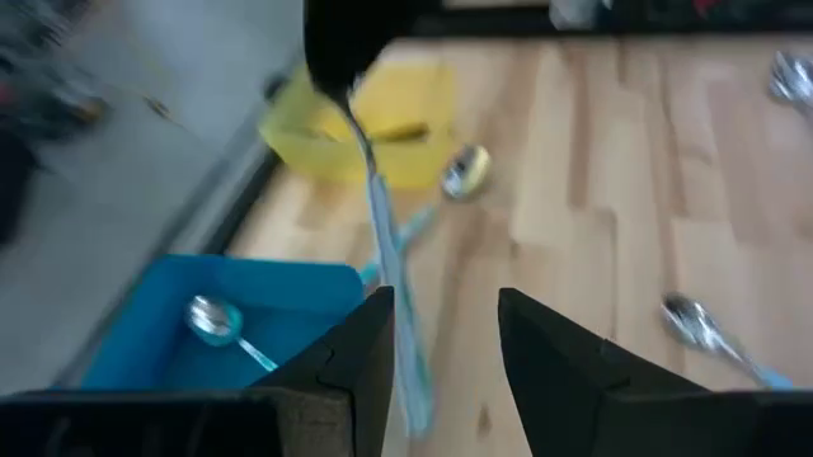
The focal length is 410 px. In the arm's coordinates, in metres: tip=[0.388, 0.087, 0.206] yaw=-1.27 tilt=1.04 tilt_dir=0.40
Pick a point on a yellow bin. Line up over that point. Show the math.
Yellow bin: at (402, 100)
Going straight down, the gripper lands: below the image
Error right in the image ≈ -0.051 m
Error up in the image ≈ 0.366 m
Image right, in the arm's axes = (cos(yaw), sin(yaw)) = (cos(-1.27), sin(-1.27)) = (0.296, -0.955)
Image up, in the arm's axes = (-sin(yaw), cos(yaw)) = (0.955, 0.296)
Move = error right × image right + error up × image up = -0.051 × (0.296, -0.955) + 0.366 × (0.955, 0.296) = (0.334, 0.157) m
Goal = tip + move = (0.388, 0.087) + (0.334, 0.157) = (0.722, 0.244) m
Length of the move = √(0.334² + 0.157²) = 0.369 m
Already lined up (within 0.02 m)? 0.369 ≥ 0.02, so no
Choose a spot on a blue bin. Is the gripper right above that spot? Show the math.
Blue bin: at (295, 298)
Going straight down, the gripper lands: below the image
Error right in the image ≈ -0.143 m
Error up in the image ≈ 0.122 m
Image right, in the arm's axes = (cos(yaw), sin(yaw)) = (cos(-1.27), sin(-1.27)) = (0.296, -0.955)
Image up, in the arm's axes = (-sin(yaw), cos(yaw)) = (0.955, 0.296)
Move = error right × image right + error up × image up = -0.143 × (0.296, -0.955) + 0.122 × (0.955, 0.296) = (0.074, 0.173) m
Goal = tip + move = (0.388, 0.087) + (0.074, 0.173) = (0.462, 0.260) m
Length of the move = √(0.074² + 0.173²) = 0.188 m
Lined up (within 0.02 m)? 0.188 ≥ 0.02, so no
